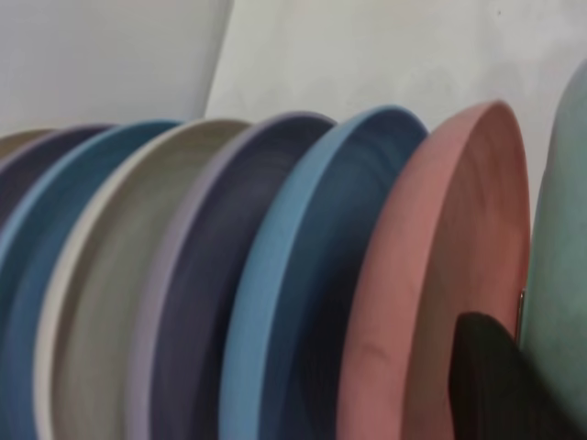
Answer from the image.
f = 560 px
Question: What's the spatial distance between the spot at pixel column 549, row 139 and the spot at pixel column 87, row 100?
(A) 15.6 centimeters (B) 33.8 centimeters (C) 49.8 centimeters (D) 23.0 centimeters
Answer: (B) 33.8 centimeters

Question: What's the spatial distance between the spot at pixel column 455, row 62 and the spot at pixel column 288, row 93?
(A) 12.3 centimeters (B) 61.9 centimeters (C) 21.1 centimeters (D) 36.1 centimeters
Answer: (A) 12.3 centimeters

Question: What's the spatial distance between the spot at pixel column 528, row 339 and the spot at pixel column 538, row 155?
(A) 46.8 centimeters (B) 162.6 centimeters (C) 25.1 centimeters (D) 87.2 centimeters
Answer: (C) 25.1 centimeters

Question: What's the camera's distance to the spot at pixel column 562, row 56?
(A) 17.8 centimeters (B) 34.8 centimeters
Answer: (B) 34.8 centimeters

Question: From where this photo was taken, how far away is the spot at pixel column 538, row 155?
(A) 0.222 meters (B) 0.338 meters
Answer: (B) 0.338 meters

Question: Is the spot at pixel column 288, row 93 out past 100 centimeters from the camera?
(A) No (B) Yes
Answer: (A) No

